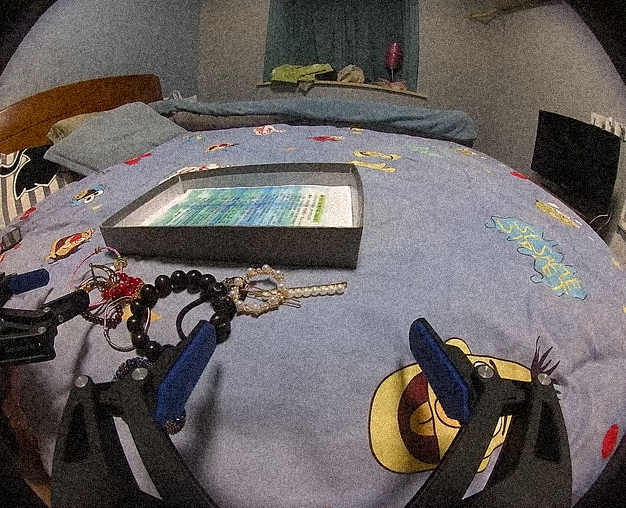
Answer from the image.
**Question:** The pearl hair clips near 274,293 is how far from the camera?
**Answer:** 6.3in

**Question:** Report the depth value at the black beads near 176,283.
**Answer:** 6.6in

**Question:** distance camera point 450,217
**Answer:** 10.4in

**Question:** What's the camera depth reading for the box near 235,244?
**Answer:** 7.3in

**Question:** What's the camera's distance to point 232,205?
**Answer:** 11.9in

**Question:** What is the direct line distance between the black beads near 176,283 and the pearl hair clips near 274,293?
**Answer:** 3.2in

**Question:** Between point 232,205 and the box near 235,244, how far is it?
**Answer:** 5.5in

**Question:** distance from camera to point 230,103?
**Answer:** 42.6in

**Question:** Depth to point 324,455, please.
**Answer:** 3.5in

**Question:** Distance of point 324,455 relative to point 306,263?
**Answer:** 5.3in

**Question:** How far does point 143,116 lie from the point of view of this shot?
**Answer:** 33.6in

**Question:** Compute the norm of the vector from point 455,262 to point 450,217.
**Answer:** 4.2in

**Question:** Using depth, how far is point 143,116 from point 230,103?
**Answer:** 19.1in

